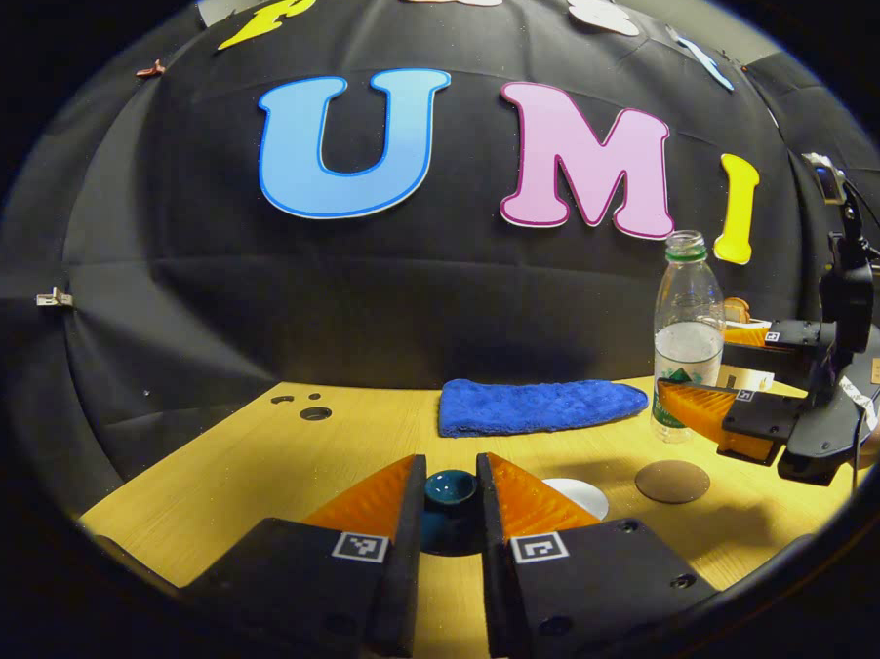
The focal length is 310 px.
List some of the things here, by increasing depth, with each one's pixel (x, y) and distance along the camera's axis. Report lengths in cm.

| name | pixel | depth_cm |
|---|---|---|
| white round coaster | [588, 496] | 19.6 |
| blue letter U | [294, 176] | 38.4 |
| pink letter M | [553, 131] | 39.1 |
| blue cloth | [467, 408] | 44.6 |

